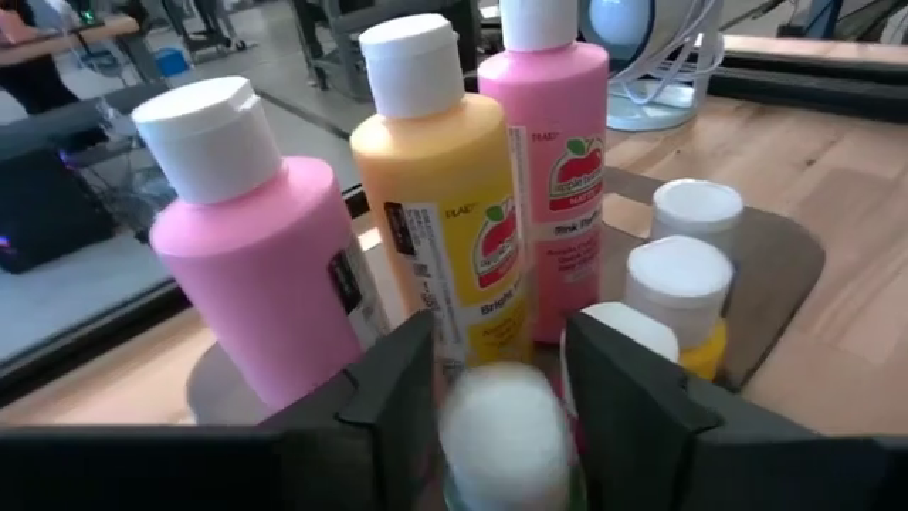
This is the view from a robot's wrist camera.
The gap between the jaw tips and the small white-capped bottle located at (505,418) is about 2.0 cm.
